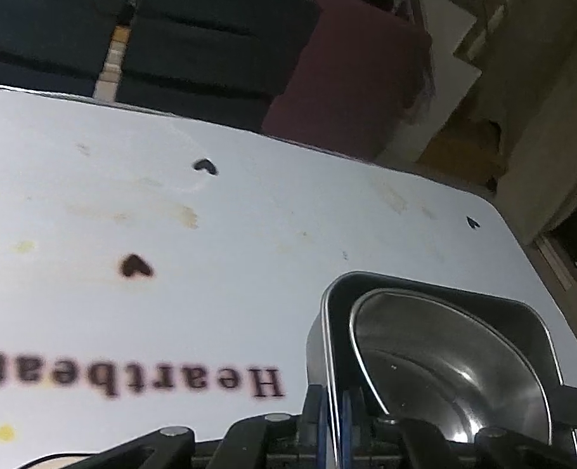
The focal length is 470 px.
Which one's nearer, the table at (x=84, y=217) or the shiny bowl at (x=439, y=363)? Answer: The shiny bowl
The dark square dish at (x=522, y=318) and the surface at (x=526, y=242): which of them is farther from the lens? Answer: The surface at (x=526, y=242)
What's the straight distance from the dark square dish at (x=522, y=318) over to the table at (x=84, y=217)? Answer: 356mm
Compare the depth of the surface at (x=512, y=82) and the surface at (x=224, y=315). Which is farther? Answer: The surface at (x=512, y=82)
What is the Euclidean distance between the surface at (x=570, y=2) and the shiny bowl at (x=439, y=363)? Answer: 2834mm
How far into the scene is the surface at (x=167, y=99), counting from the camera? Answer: 981mm
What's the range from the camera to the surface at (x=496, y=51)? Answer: 2308mm
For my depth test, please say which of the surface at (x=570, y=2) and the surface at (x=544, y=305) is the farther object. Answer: The surface at (x=570, y=2)
